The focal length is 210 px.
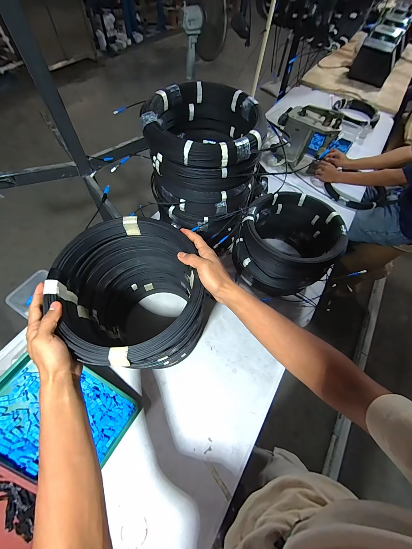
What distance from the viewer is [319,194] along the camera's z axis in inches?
43.31

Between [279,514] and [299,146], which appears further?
[299,146]

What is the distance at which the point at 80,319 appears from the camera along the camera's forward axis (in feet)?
1.34

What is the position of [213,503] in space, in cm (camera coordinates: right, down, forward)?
(1.9, 54.3, 50.6)

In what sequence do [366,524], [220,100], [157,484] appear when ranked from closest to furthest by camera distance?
[366,524]
[157,484]
[220,100]

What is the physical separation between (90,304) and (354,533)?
1.681 feet

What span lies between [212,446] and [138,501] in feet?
0.67

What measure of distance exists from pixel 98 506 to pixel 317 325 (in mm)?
1482

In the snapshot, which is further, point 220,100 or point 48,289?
point 220,100

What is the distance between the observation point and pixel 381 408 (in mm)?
247

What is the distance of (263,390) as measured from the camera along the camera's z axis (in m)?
0.63

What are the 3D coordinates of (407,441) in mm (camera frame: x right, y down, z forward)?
(203, 168, 215)

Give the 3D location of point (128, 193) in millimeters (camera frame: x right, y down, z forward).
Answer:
(-691, -725, 1920)

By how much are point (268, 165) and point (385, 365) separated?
1461mm

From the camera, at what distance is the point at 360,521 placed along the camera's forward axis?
0.742ft

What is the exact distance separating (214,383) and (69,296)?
0.47m

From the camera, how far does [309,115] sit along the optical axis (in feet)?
3.29

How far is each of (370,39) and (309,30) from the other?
2.607ft

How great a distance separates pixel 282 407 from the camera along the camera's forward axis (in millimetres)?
1249

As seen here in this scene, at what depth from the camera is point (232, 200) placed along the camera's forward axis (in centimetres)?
61.8

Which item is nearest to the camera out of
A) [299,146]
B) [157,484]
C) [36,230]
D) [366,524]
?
[366,524]

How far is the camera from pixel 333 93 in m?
1.52

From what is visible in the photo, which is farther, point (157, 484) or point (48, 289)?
point (157, 484)
